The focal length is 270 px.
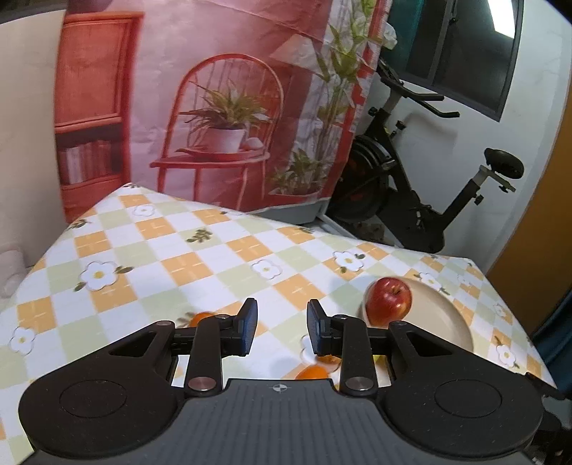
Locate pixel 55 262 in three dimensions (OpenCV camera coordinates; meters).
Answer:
(-0.311, 0.028, 0.273)

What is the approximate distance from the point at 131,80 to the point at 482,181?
4.345ft

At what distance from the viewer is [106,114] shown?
505 millimetres

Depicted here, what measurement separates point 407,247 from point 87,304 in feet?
4.397

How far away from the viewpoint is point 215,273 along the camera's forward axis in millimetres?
351

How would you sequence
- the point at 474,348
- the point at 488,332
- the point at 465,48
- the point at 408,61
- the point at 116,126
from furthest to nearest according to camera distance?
the point at 408,61 > the point at 465,48 > the point at 116,126 > the point at 488,332 > the point at 474,348

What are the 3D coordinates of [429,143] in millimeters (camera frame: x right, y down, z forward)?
(838, -558, 1266)

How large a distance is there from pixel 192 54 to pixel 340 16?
0.623m

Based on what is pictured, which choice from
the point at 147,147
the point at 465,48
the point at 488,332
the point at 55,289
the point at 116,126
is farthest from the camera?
the point at 465,48

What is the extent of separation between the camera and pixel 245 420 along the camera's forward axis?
0.158ft

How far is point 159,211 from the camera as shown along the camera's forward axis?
43.8 cm

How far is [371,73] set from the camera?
102.3 cm

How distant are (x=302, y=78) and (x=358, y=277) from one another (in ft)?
2.556

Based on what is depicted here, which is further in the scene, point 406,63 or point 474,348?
point 406,63

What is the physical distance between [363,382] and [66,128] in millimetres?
733

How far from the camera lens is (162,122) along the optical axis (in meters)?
0.631

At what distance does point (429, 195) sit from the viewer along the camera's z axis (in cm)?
133.8

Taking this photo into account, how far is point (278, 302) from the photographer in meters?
0.337

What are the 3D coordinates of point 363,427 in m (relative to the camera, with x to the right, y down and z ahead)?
(0.017, 0.039, 0.044)

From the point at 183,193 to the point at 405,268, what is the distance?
689 mm

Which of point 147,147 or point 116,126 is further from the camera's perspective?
point 147,147

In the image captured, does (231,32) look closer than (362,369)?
No

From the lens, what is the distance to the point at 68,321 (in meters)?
0.218
